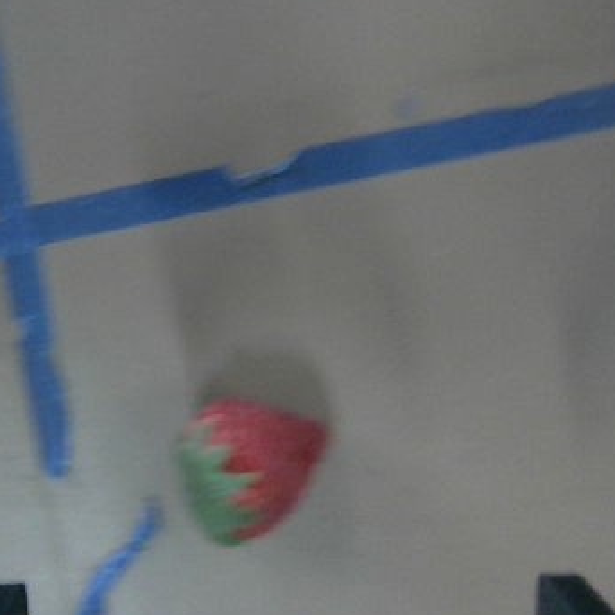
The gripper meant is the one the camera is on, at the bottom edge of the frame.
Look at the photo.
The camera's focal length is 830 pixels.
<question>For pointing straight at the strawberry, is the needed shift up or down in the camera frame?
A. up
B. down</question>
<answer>A.</answer>
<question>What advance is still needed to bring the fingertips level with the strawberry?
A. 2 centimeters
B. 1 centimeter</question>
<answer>A.</answer>
